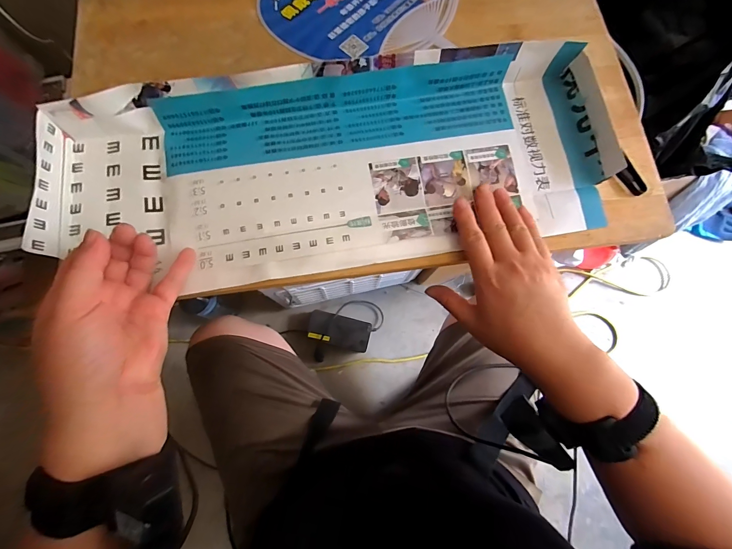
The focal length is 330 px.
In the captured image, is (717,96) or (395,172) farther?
(717,96)

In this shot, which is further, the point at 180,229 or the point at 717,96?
the point at 717,96

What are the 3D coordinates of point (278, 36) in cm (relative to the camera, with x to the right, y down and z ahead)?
(-9.4, -25.4, 34.8)

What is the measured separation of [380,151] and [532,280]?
0.179 metres

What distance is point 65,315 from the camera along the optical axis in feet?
0.638

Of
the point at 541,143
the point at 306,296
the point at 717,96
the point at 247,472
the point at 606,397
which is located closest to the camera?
the point at 606,397

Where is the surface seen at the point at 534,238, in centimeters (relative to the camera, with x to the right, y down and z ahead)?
(14.9, -3.2, 28.8)

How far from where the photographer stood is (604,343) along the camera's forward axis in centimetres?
97.9

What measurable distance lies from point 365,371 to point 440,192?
28.33 inches

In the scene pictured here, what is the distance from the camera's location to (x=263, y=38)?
34.6cm

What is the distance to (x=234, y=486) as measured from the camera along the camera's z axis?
45.6 centimetres

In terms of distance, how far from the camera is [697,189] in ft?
1.951

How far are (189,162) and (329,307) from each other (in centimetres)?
69.3

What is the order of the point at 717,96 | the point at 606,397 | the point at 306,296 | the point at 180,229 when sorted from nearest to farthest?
the point at 606,397 → the point at 180,229 → the point at 717,96 → the point at 306,296

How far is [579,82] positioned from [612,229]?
0.148 meters

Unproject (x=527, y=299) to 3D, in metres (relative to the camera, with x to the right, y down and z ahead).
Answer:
(0.130, 0.020, 0.262)

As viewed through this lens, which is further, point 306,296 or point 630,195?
point 306,296

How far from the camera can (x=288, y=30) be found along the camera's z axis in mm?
351

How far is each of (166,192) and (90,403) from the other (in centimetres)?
18.8

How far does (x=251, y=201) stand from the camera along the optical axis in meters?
0.300

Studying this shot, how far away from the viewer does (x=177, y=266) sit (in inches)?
10.99

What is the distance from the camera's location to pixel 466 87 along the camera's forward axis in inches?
13.01

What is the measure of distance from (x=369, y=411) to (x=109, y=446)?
2.523 feet
